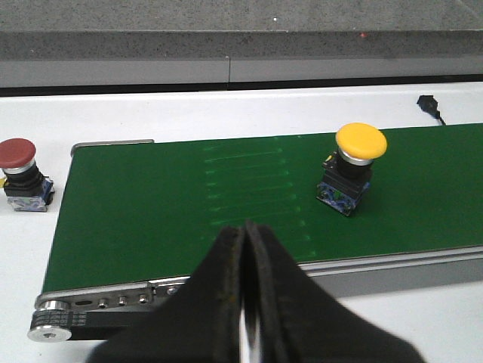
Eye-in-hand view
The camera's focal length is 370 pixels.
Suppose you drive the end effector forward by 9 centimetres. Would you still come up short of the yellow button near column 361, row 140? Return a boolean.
True
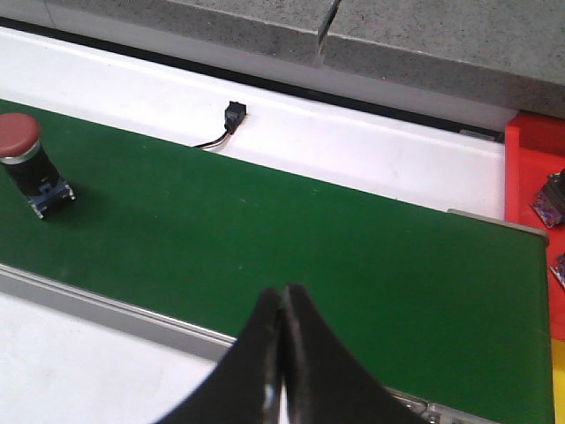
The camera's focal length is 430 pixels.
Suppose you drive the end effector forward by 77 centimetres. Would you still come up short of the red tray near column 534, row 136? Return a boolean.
False
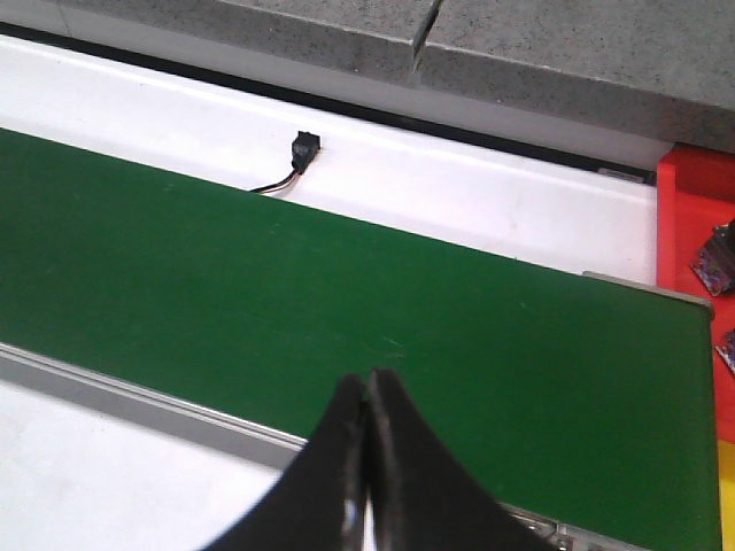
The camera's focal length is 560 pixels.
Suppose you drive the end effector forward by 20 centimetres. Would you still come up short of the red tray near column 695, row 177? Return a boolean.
True
